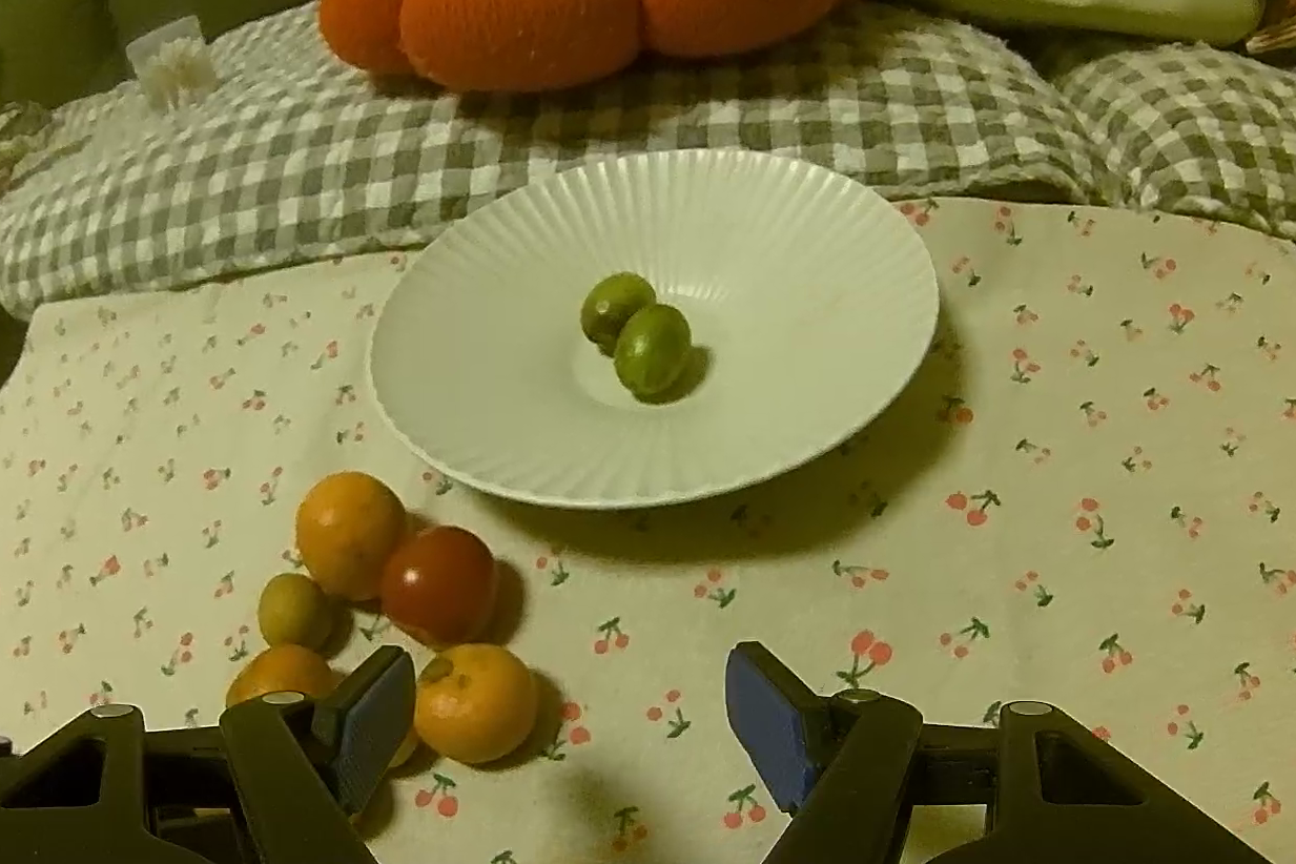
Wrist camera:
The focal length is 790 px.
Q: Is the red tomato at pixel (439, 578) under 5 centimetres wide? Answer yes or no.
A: Yes
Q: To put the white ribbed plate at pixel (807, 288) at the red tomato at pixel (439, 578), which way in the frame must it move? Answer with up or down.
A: Down
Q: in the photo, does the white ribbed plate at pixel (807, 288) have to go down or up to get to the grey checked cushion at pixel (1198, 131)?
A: Up
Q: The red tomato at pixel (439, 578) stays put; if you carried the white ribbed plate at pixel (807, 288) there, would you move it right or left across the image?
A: Left
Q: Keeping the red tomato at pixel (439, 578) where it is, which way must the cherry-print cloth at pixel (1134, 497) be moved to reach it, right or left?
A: Left
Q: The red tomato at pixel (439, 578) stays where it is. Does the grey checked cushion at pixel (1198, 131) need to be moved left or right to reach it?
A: Left
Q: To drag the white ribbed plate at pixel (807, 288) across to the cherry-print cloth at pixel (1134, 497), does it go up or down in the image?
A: Down
